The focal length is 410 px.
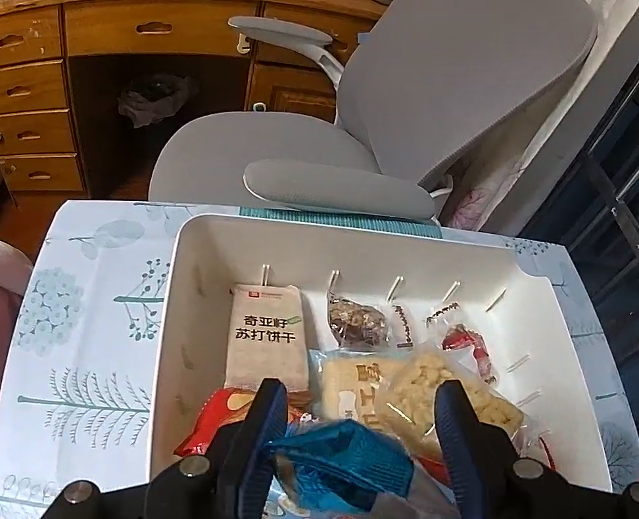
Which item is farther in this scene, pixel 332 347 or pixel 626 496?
pixel 332 347

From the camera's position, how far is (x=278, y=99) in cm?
97.9

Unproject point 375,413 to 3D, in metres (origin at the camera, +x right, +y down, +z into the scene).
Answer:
(0.036, 0.101, 0.251)

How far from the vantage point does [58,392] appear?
0.877ft

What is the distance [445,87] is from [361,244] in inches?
14.97

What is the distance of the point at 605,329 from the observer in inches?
21.63

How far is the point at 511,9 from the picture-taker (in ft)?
1.537

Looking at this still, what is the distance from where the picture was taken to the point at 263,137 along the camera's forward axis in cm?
83.2

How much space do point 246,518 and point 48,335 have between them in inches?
12.51

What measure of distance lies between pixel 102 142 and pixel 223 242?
1.135m

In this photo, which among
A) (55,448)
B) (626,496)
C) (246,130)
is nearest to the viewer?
(626,496)

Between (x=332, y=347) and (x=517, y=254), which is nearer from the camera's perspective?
(x=332, y=347)

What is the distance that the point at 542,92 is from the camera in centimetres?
41.8

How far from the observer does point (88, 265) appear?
1.129 feet

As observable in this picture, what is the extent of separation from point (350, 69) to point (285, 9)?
0.214 meters

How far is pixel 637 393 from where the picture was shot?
458mm

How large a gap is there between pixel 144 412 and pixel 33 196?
1244 millimetres

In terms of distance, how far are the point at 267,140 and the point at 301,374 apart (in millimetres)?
652

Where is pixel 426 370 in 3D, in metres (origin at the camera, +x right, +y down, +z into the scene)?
(0.069, 0.071, 0.248)

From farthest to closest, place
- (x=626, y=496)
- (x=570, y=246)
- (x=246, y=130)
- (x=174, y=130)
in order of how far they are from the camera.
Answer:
(x=174, y=130), (x=246, y=130), (x=570, y=246), (x=626, y=496)

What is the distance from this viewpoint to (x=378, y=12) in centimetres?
80.9

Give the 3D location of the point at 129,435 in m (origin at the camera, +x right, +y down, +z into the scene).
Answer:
(-0.148, 0.129, 0.263)

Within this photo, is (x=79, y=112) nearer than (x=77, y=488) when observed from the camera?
No
